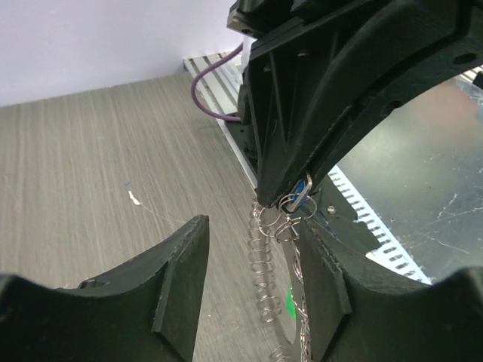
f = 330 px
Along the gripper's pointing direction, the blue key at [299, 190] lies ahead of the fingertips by twenty millimetres.
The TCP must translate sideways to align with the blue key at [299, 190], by twenty-three millimetres right.
